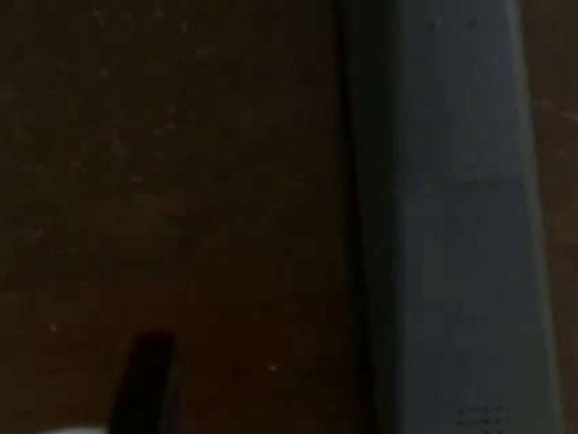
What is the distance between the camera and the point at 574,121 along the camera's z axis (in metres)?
0.264

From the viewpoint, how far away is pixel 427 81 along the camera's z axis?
9.35 inches

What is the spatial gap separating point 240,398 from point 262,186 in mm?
54

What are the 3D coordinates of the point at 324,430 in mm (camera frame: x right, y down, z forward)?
(9, 54, 247)

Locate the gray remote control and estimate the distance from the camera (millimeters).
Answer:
(460, 166), 237 millimeters

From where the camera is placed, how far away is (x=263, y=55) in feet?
0.835

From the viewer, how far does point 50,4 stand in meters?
0.250

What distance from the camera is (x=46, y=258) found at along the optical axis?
0.797ft

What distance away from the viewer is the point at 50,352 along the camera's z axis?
9.48 inches

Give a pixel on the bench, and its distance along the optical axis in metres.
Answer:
(131, 99), 0.249 metres

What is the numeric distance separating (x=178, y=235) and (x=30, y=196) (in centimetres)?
3.8

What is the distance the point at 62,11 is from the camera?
9.83 inches

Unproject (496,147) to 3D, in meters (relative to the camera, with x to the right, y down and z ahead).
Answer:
(0.049, -0.016, 0.238)

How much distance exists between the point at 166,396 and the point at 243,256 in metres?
0.115

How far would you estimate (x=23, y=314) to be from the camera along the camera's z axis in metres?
0.241
